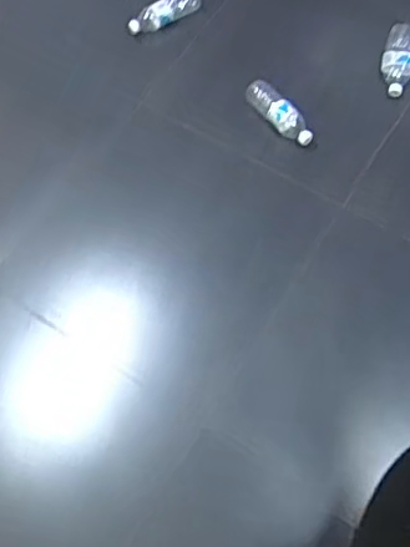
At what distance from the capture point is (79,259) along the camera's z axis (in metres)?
1.574

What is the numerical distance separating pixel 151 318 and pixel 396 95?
0.776 metres

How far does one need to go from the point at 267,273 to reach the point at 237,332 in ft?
0.481

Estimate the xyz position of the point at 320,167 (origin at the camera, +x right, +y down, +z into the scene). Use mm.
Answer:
(270, -247, 1633)

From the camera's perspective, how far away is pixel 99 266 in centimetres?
157.3

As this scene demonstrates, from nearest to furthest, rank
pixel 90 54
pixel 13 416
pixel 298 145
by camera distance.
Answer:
pixel 13 416 < pixel 298 145 < pixel 90 54

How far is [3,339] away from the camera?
1.505 meters

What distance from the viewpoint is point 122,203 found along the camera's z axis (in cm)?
159.5

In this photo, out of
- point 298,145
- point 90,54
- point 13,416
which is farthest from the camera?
point 90,54

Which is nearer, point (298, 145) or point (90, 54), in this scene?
point (298, 145)

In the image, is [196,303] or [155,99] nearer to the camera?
[196,303]

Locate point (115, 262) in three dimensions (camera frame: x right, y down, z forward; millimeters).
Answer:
(-198, -26, 1573)

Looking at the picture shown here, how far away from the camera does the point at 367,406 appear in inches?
62.78

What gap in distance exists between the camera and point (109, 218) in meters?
1.590

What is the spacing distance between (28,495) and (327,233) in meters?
0.826

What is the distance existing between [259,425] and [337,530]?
0.965ft

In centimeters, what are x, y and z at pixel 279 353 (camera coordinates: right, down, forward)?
(16.6, 17.6, 159.8)

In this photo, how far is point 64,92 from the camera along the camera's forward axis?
182.6 centimetres

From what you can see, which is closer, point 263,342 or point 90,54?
point 263,342

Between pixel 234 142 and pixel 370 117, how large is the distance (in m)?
0.328

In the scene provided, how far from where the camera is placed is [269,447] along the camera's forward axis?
155.2 cm

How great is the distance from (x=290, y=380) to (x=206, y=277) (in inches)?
11.58

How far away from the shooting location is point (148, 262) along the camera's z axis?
5.198ft
